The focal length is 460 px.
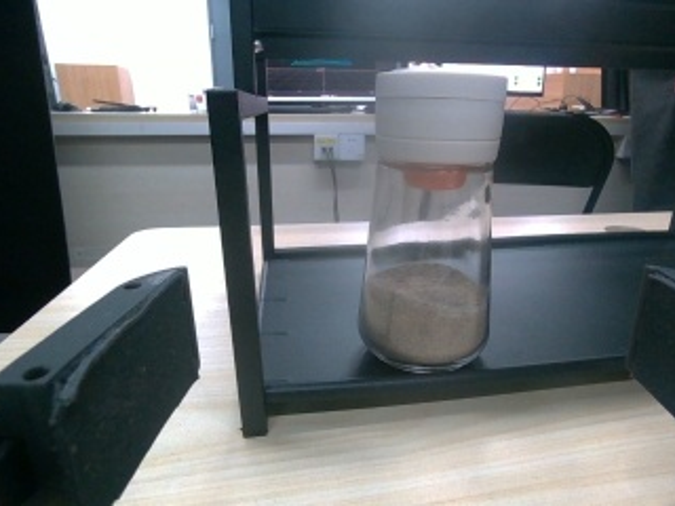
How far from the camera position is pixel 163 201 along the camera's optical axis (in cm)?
163.1

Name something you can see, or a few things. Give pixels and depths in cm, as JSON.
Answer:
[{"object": "white-capped jar", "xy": [431, 222], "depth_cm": 22.4}]

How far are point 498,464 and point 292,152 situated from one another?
1517 millimetres

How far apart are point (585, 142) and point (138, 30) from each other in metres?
3.45

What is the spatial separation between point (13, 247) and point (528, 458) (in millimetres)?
1415

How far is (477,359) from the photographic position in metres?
0.26

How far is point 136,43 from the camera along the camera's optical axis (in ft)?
11.52

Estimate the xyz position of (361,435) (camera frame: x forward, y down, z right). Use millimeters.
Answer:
(231, 92, 12)

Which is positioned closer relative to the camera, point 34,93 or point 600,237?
point 600,237

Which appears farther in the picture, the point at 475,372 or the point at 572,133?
the point at 572,133

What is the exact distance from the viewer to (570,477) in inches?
7.78

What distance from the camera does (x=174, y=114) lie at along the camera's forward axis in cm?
155.9

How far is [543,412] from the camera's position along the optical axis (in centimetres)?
24.3

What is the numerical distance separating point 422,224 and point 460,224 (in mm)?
20

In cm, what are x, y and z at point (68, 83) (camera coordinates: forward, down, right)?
(367.1, -131.5, -207.5)

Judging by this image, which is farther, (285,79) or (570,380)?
(285,79)

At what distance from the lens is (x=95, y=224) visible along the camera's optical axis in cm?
162.6

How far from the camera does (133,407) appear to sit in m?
0.08
